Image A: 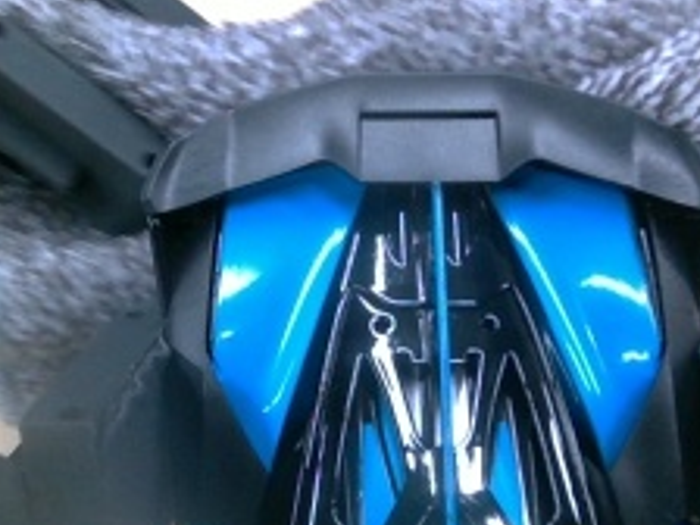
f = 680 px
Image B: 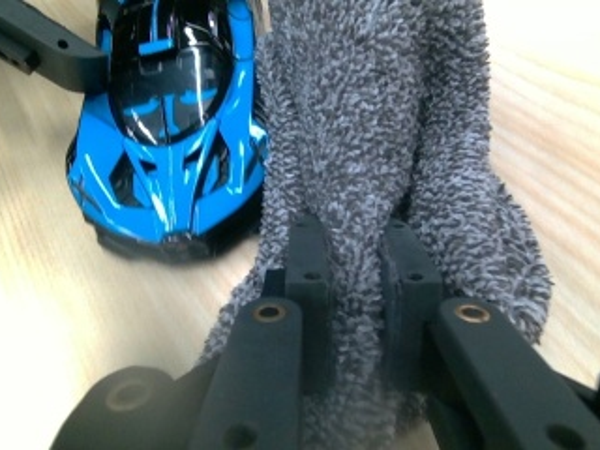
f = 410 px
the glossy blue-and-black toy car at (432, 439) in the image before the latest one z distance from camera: 7.2 centimetres
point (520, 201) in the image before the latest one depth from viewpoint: 7.8 centimetres
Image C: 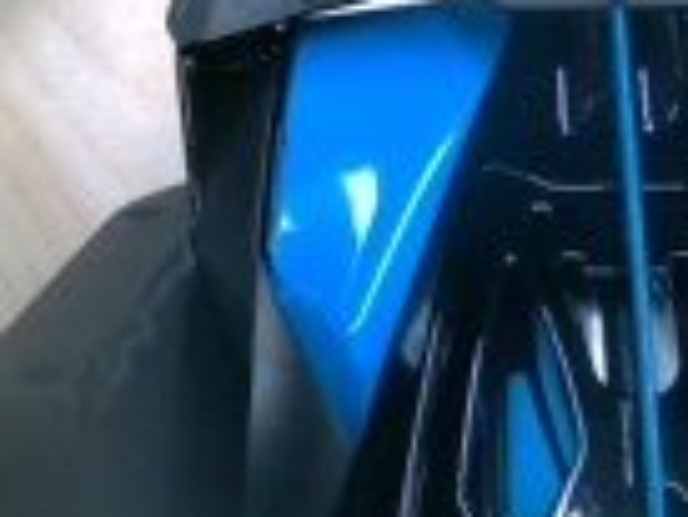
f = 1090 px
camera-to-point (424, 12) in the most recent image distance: 7.9 centimetres
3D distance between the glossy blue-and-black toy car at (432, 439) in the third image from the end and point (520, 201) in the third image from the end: 2.9 centimetres
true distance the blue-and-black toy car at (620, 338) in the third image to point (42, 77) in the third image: 8.1 centimetres
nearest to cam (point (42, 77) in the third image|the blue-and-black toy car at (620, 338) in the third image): The blue-and-black toy car at (620, 338) in the third image
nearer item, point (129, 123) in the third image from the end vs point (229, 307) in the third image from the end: Point (229, 307) in the third image from the end
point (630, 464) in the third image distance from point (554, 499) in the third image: 0.5 centimetres
